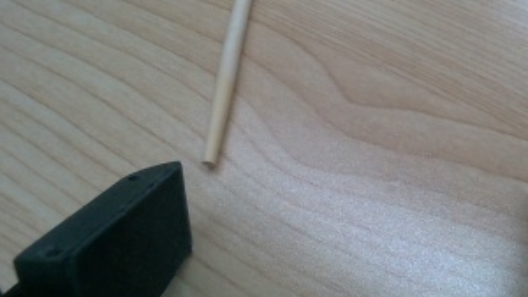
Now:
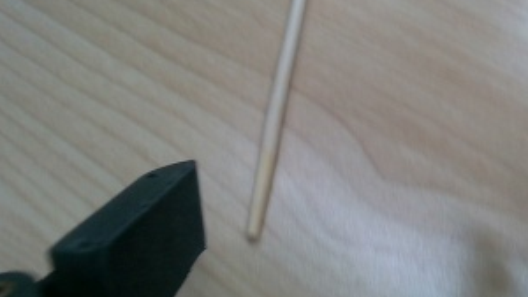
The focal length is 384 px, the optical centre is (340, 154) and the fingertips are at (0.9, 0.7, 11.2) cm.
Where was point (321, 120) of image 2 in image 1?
[283, 47]
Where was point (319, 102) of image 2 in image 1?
[280, 30]
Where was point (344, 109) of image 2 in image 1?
[306, 35]
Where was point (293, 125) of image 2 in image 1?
[252, 54]
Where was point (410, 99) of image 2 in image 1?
[379, 22]
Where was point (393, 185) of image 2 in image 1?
[362, 107]
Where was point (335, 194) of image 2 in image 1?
[297, 120]
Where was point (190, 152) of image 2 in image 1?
[153, 92]
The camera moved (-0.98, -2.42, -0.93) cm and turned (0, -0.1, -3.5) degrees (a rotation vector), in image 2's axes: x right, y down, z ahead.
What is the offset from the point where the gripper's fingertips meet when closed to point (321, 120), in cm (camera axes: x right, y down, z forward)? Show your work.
In image 1: (283, 47)
Lens distortion: small
Without the rotation = (283, 47) rotated by (0, 0.1, 3.5) degrees = (290, 44)
Parallax in y = 44 - 120 = -76 px
Pixels from centre = 44 - 154 = -110 px
Depth = (focal length * move down - pixels from centre * move ahead) / parallax = (384 * (-2.42) - (-110) * (-0.93)) / (-76) = (-929.28 - 102.3) / (-76) = -1031.58 / (-76) = 13.6 cm
Right of the camera = (x - centre x) * depth / focal length = (321 - 340) * 13.6 / 384 = -0.7 cm
Down from the camera = (y - centre y) * depth / focal length = (120 - 154) * 13.6 / 384 = -1.2 cm
From the fingertips = (right, down, depth) - fingertips = (-0.7, -1.2, 13.6) - (0.9, 0.7, 11.2) = (-1.6, -1.9, 2.4) cm
Would the fingertips close on that exact spot? no
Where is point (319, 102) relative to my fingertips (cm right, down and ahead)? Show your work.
In image 1: (280, 30)
Lens distortion: small
Without the rotation = (280, 30) rotated by (0, 0.1, 3.5) degrees = (288, 27)
Parallax in y = 27 - 102 = -75 px
Pixels from centre = 27 - 154 = -127 px
Depth = (focal length * move down - pixels from centre * move ahead) / parallax = (384 * (-2.42) - (-127) * (-0.93)) / (-75) = (-929.28 - 118.11) / (-75) = -1047.39 / (-75) = 14.0 cm
Right of the camera = (x - centre x) * depth / focal length = (319 - 340) * 14.0 / 384 = -0.8 cm
Down from the camera = (y - centre y) * depth / focal length = (102 - 154) * 14.0 / 384 = -1.9 cm
From the fingertips = (right, down, depth) - fingertips = (-0.8, -1.9, 14.0) - (0.9, 0.7, 11.2) = (-1.7, -2.6, 2.8) cm
Would the fingertips close on that exact spot? no
